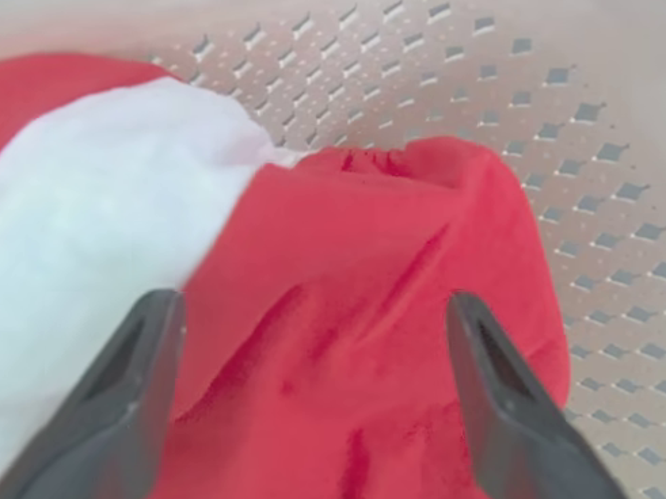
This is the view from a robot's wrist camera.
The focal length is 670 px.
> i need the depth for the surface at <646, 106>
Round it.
Close to 18 centimeters.
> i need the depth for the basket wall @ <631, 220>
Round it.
Close to 19 centimeters.
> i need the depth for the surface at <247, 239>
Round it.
Close to 11 centimeters.
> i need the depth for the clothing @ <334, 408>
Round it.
Close to 12 centimeters.
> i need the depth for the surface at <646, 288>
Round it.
Close to 20 centimeters.
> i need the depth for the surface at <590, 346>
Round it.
Close to 22 centimeters.
